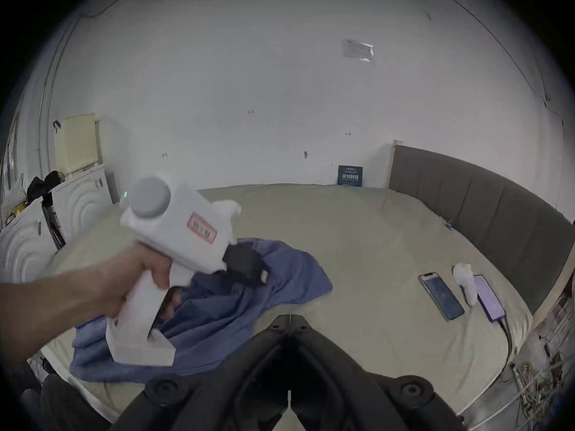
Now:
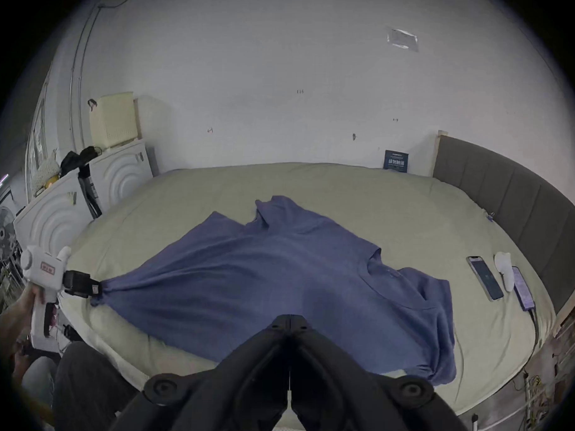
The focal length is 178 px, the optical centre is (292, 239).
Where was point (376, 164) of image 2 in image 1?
[330, 180]
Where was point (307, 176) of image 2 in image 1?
[254, 200]
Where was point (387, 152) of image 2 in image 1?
[340, 167]
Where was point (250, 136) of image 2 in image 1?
[203, 160]
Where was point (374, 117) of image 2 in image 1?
[326, 133]
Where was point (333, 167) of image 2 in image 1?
[284, 188]
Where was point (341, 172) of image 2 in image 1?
[291, 193]
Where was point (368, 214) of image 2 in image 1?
[308, 240]
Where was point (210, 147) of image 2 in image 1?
[165, 172]
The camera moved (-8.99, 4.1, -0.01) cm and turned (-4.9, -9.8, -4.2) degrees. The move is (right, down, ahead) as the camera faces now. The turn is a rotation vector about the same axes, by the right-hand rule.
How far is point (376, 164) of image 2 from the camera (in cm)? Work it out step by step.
Match in image 1: (330, 180)
Lens distortion: too large to triangulate
Depth by eye ≈ 104.0 cm
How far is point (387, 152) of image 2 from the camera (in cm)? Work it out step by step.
Match in image 1: (340, 167)
Lens distortion: too large to triangulate
Depth by eye ≈ 98.1 cm
